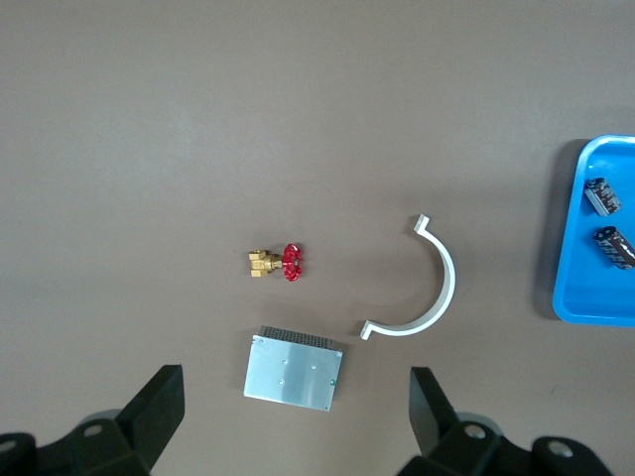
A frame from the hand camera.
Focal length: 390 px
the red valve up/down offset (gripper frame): Up by 10 mm
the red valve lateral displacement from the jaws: Left by 29 mm
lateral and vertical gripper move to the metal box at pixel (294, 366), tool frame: Left by 29 mm, down by 151 mm
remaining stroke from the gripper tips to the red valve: 360 mm
